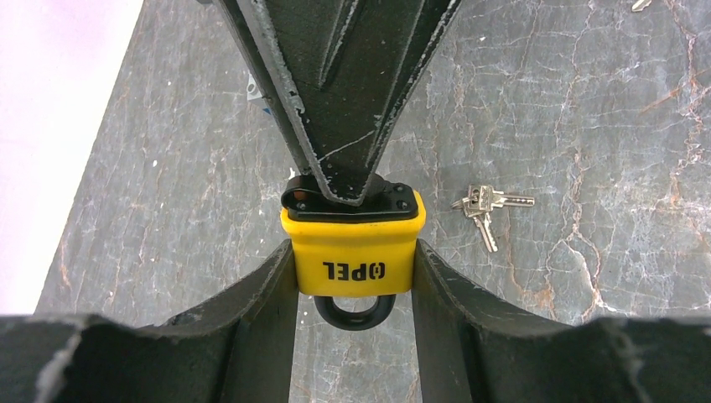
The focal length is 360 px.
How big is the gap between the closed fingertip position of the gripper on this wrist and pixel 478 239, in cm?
11.9

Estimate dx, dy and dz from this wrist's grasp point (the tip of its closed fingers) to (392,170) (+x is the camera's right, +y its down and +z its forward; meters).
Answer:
(0.026, -0.043, 0.126)

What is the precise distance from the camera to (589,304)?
0.20m

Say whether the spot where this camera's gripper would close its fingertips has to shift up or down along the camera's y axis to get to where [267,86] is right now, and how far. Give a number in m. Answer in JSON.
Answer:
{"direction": "up", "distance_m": 0.056}

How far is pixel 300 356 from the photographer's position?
0.934ft

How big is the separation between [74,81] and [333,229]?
54.8 cm

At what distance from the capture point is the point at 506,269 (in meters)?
0.23

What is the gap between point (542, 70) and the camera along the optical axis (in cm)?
23.7

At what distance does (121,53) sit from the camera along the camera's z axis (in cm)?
49.8

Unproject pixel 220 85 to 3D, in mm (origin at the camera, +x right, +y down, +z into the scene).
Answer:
(-151, -126, 386)

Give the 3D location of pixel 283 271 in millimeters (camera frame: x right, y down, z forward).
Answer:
(-24, 21, 111)

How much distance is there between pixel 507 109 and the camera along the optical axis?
0.798ft

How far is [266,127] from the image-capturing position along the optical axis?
34.4 centimetres

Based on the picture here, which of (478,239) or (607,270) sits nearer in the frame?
(607,270)

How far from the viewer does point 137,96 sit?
1.500ft

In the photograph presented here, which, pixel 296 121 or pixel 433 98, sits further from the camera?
pixel 433 98

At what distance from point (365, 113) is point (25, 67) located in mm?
554

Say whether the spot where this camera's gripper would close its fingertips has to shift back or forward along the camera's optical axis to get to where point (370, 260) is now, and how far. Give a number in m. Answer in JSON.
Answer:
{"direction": "back", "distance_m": 0.024}

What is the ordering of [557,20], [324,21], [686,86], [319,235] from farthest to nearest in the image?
1. [557,20]
2. [686,86]
3. [319,235]
4. [324,21]

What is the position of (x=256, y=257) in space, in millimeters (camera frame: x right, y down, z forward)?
(-93, 49, 322)

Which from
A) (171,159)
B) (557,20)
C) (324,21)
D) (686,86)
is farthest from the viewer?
(171,159)

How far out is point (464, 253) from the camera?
24.1 cm

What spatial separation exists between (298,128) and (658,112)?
21.9 centimetres

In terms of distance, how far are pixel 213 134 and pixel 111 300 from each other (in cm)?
22.8

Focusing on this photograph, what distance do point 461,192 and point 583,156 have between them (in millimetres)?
75

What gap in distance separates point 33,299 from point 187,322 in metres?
0.60

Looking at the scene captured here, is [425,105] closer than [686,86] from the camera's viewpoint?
No
